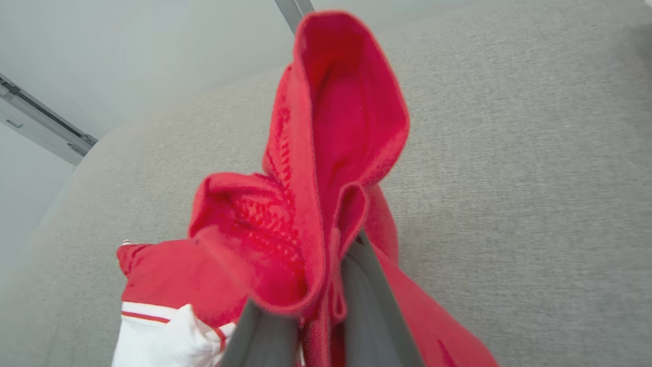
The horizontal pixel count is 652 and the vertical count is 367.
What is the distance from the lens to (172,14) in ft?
2.400

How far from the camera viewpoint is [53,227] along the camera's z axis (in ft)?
1.635

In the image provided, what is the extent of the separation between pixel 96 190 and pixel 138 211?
172 millimetres

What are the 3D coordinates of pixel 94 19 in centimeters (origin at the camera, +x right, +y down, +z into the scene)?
(-62.3, -44.1, 75.6)

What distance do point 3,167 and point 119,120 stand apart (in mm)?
381

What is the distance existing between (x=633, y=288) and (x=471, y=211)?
8.9cm

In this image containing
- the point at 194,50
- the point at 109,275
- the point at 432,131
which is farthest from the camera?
the point at 194,50

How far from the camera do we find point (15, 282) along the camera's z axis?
0.458m

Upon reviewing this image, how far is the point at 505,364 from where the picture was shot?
0.564 ft

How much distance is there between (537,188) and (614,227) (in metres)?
0.044

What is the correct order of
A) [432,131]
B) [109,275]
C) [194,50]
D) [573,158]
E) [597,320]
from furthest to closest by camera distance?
[194,50], [109,275], [432,131], [573,158], [597,320]

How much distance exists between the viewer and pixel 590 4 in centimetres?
28.0

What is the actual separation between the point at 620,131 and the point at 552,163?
0.048m

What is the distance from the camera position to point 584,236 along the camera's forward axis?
18.4cm

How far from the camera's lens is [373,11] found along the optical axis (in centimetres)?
68.1

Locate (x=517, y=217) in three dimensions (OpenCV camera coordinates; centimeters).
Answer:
(12.4, 2.2, 20.4)

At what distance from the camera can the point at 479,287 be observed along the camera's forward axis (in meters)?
0.194

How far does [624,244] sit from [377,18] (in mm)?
665

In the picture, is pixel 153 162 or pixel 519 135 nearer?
pixel 519 135

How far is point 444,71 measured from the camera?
0.982 ft

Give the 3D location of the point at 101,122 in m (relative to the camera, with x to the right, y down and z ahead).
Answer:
(-0.868, -0.234, 1.117)

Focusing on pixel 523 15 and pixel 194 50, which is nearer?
pixel 523 15

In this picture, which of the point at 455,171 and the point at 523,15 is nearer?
the point at 455,171
